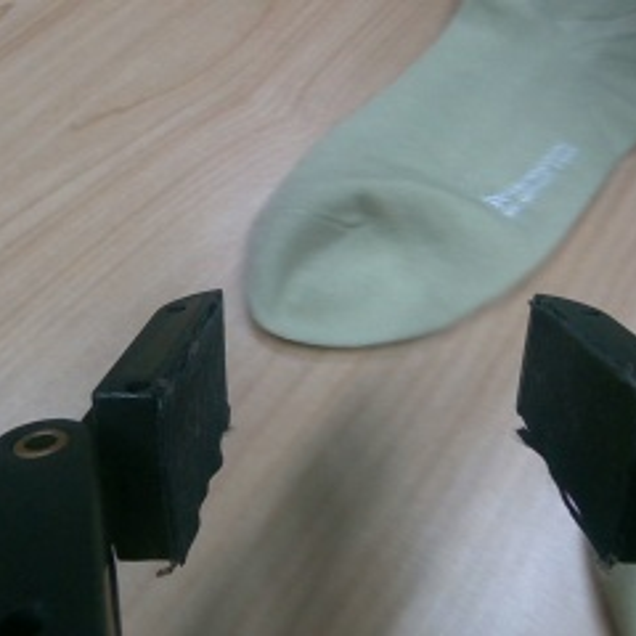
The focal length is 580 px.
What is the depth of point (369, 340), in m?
0.16
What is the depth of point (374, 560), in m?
0.14
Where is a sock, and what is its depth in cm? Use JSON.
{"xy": [427, 205], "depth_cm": 17.7}
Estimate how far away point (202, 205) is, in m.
0.17
